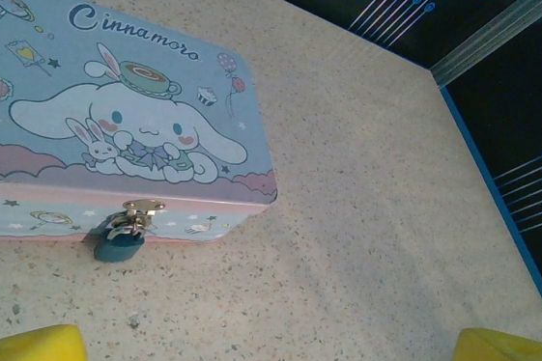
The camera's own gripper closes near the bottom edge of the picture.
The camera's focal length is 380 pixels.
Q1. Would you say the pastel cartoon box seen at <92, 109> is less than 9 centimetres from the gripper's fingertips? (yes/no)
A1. no

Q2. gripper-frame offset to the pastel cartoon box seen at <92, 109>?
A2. left: 9.2 centimetres, then up: 3.0 centimetres, then forward: 12.7 centimetres

